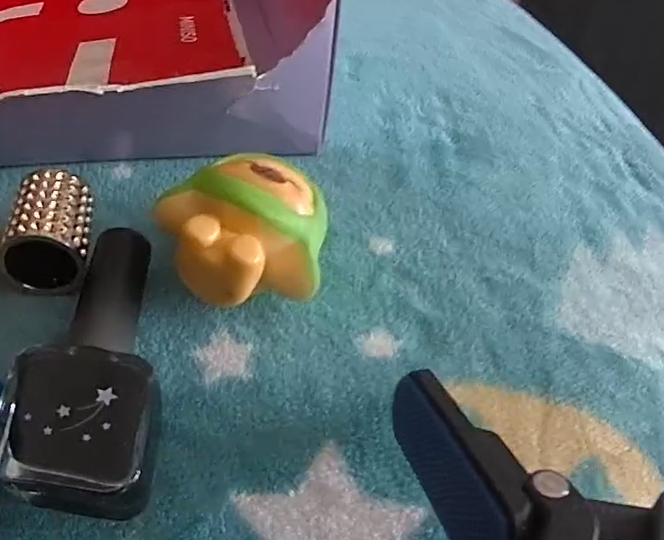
closer to camera: the spot at pixel 625,160 or the spot at pixel 86,159?
From the camera's viewpoint, the closer of the spot at pixel 625,160 and the spot at pixel 86,159 is the spot at pixel 86,159.
The spot at pixel 358,365 is how far from the camera?
The camera is separated from the spot at pixel 358,365 by 13.7 cm.
Tell me the distance from the viewpoint to the spot at pixel 273,218.
The distance from the camera to the spot at pixel 273,218 is 12.5 cm.
